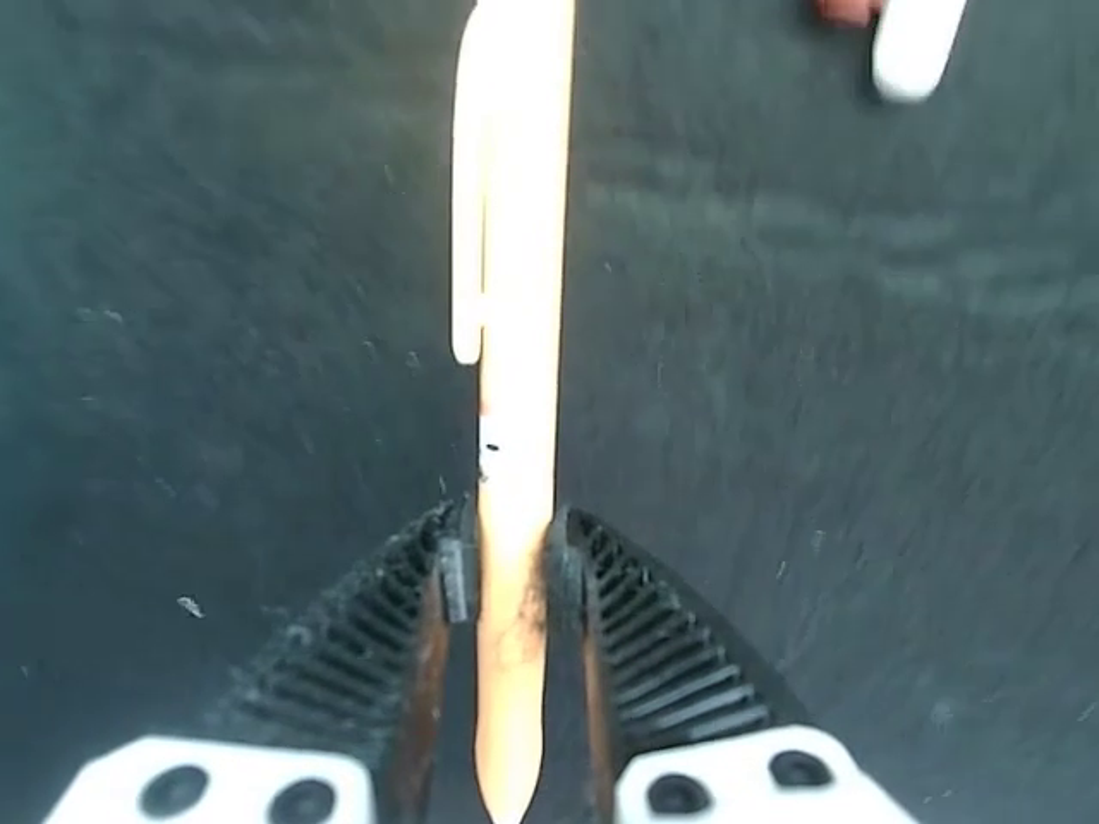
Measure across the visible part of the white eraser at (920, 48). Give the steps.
Real span ≈ 1.5 cm
Endpoints: (876, 34), (948, 57)
Span in pixels = √((948 - 876)² + (57 - 34)²) = 76 px
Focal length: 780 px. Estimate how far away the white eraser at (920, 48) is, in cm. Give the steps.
Depth = focal length × real span / span in pixels = 780 × 1.5 / 76 = 15.4 cm
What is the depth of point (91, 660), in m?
0.19
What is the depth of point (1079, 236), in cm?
16.3
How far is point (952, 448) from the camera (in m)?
0.18
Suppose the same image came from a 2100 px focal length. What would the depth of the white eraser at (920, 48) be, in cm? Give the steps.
Depth = focal length × real span / span in pixels = 2100 × 1.5 / 76 = 41.4 cm
